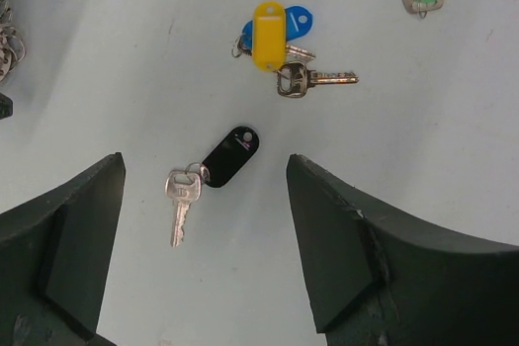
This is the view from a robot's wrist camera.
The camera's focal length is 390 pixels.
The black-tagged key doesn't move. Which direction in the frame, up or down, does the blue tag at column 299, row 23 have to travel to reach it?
down
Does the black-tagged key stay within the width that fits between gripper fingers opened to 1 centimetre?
nope
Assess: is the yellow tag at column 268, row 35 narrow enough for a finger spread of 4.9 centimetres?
yep
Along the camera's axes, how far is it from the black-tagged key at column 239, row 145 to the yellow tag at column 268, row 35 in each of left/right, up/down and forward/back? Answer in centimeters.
right 1.9 centimetres, up 7.4 centimetres, back 0.2 centimetres
